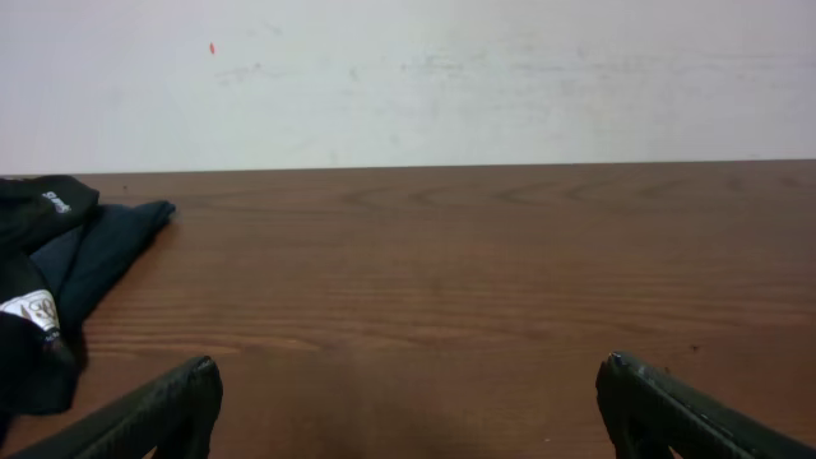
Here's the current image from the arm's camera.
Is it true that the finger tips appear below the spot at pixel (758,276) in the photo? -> yes
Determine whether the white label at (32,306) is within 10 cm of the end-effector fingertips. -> no
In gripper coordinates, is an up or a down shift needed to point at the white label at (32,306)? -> down
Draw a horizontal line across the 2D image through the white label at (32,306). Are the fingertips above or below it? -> below
